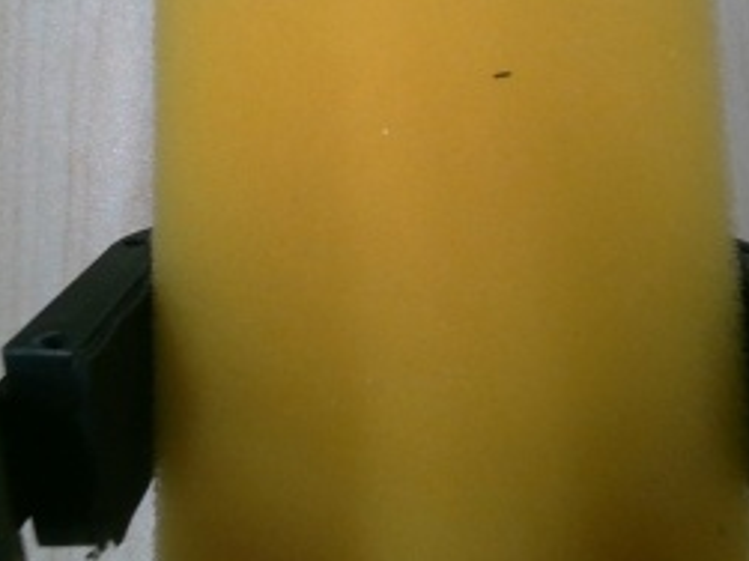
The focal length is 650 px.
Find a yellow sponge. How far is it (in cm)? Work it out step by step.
Location: (452, 398)
Edge pixels: (156, 223), (725, 217)
Size in pixels = √((725 − 156)² + (223 − 217)²) = 569 px
True size ≈ 6.1 cm
Distance = focal length × true size / size in pixels = 650 × 6.1 / 569 = 7.0 cm
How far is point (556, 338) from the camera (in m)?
0.066
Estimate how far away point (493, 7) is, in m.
0.079
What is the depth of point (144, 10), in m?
0.116
